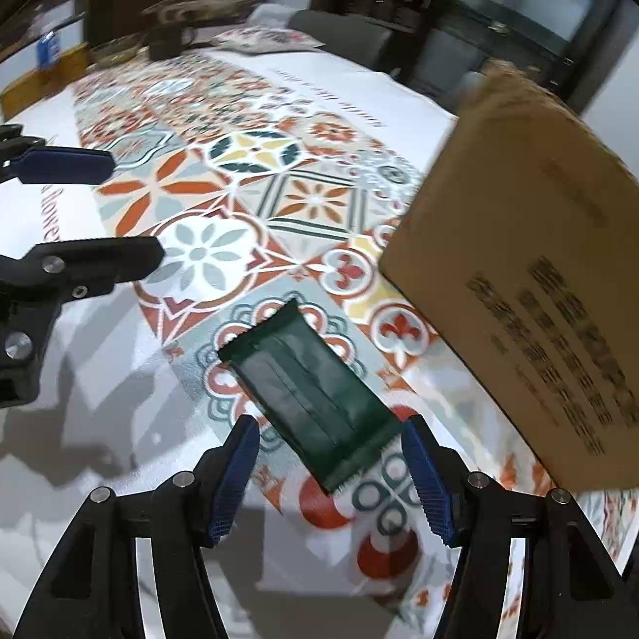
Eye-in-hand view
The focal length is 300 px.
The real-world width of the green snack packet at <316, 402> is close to 4.8 centimetres.
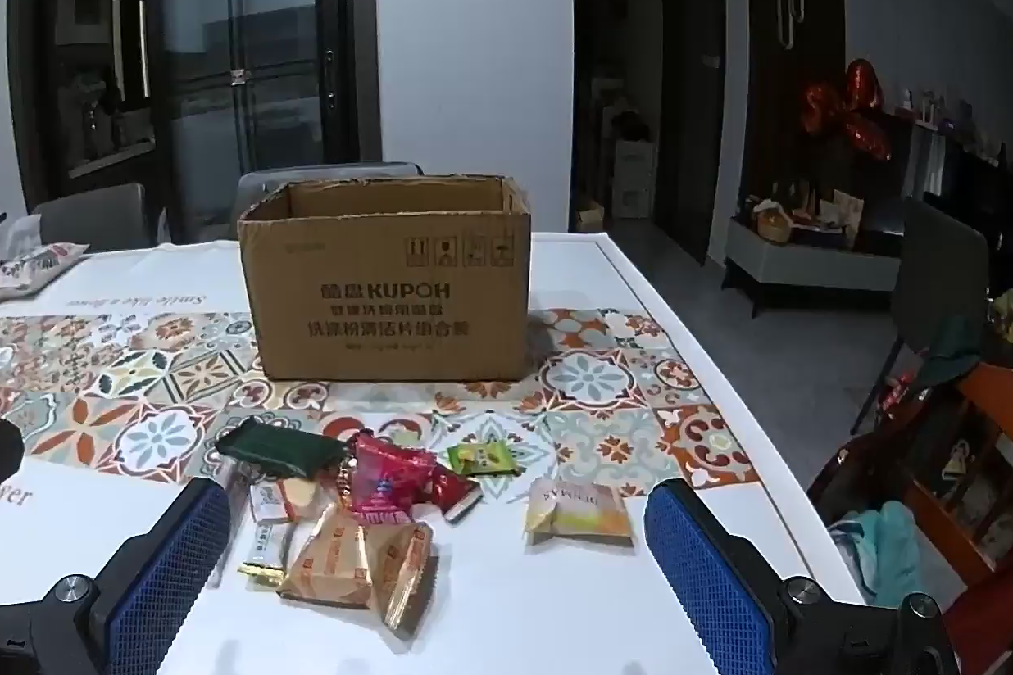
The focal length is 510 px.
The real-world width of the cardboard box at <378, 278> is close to 22.8 centimetres.
